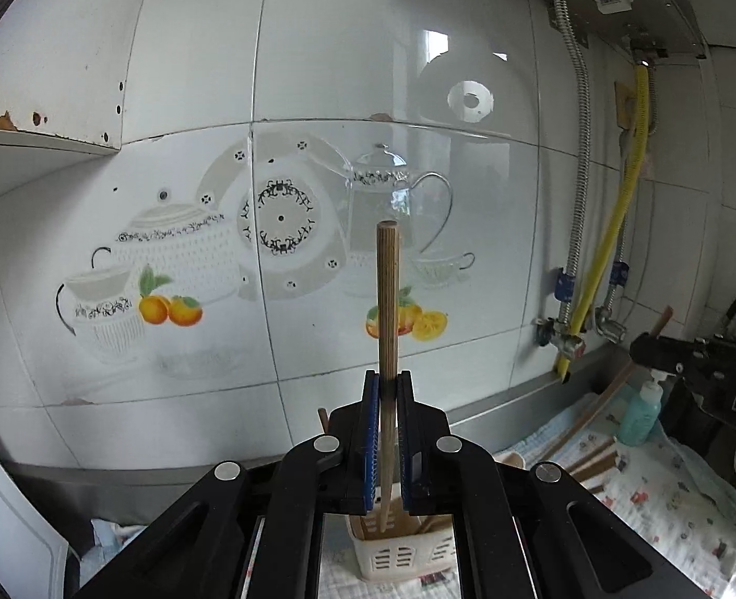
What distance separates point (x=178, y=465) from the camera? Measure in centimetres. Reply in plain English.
The z-distance from the camera to point (x=178, y=465) is 30.9 centimeters.
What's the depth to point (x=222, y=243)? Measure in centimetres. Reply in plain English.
The camera depth at point (x=222, y=243) is 25.7 centimeters.
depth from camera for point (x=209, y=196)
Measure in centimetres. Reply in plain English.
The estimated depth of point (x=209, y=196) from the camera is 23.9 centimeters.
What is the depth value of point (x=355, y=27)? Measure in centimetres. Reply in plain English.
From where the picture was taken, point (x=355, y=27) is about 22.2 centimeters away.
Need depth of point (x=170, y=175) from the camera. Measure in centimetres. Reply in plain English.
The range from the camera to point (x=170, y=175) is 22.0 centimeters.
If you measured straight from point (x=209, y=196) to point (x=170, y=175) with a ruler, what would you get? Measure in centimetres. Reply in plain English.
Measured in 3D, the distance from point (x=209, y=196) to point (x=170, y=175) is 4.2 centimeters.
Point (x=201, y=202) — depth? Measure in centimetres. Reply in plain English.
Point (x=201, y=202) has a depth from the camera of 23.9 centimeters.
